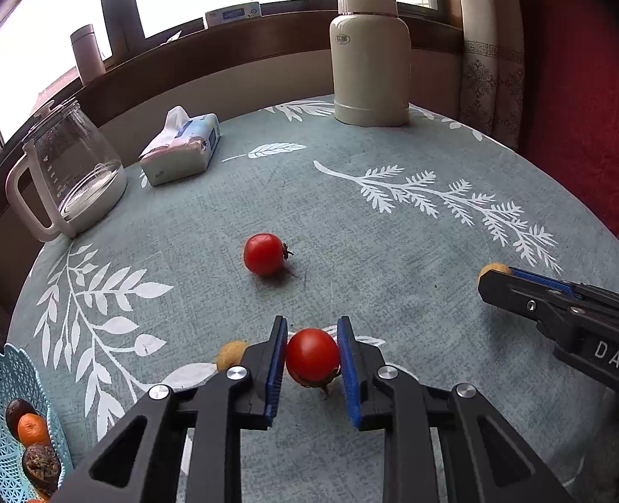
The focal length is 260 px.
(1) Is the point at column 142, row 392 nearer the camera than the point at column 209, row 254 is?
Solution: yes
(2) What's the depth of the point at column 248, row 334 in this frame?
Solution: 6.0 inches
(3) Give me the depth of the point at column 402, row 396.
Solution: 2.5 inches
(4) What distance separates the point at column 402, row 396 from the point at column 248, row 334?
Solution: 4.3 inches
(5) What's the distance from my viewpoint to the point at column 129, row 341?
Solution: 5.9 inches
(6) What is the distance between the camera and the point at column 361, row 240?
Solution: 7.5 inches
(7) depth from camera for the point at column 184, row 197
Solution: 10.3 inches
